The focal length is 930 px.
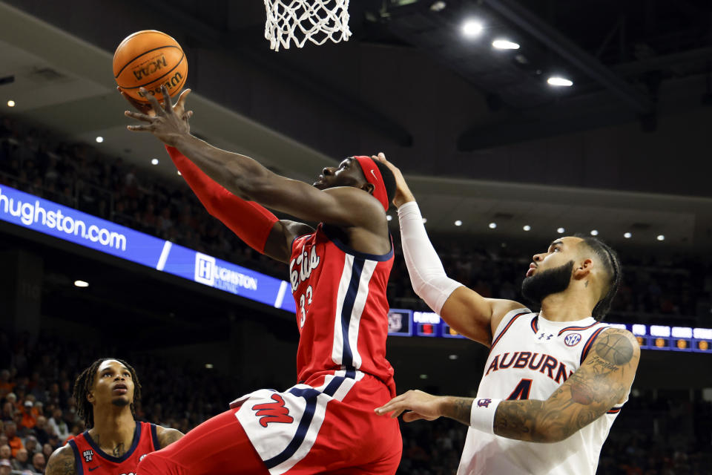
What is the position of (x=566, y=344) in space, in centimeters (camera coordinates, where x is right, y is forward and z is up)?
(72, 321, -37)

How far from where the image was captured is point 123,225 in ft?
57.5

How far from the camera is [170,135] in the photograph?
344 cm

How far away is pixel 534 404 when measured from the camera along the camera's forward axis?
2900 millimetres

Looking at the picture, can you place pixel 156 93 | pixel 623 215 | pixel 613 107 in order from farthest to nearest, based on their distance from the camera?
pixel 623 215, pixel 613 107, pixel 156 93

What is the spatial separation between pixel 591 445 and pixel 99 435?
125 inches

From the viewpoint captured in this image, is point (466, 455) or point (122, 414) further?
point (122, 414)

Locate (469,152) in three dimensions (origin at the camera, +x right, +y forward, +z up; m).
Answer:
(2.78, 22.75, 2.07)

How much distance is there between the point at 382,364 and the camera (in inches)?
136

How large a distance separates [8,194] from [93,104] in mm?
4007

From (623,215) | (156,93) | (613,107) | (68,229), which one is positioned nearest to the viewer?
(156,93)

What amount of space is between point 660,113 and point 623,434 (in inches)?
308

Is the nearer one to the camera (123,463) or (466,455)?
(466,455)

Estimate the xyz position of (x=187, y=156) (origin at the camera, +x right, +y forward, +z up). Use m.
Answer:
(-0.62, 3.42, 0.30)

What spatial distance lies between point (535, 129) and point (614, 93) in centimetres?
252

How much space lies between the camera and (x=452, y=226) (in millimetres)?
25844

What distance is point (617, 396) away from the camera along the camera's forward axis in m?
2.96

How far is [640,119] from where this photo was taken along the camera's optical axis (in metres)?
21.2

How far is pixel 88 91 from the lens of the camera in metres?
18.0

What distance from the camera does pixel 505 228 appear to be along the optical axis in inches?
1021

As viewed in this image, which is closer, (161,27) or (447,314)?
(447,314)

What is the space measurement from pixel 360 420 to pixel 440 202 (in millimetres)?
20849

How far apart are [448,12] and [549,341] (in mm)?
13547
